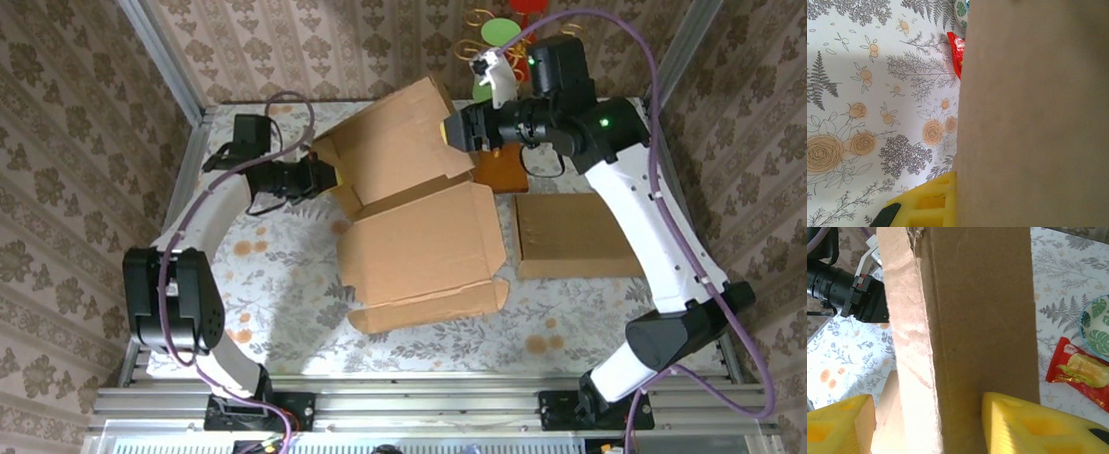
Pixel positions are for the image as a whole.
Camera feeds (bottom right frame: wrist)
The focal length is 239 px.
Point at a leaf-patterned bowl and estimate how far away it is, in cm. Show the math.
Location: (1103, 326)
Endpoints: (1098, 297), (1098, 357)
Size in the image = 357 - 297 = 60 px
Physical size ≈ 9.8 cm
Depth = focal length * physical size / size in the image = 239 * 9.8 / 60 = 39.0 cm
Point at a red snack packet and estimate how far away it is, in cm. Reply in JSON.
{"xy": [1081, 374], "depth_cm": 37.8}
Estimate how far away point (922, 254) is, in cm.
8.7
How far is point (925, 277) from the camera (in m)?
0.09
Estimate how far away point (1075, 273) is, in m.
0.49
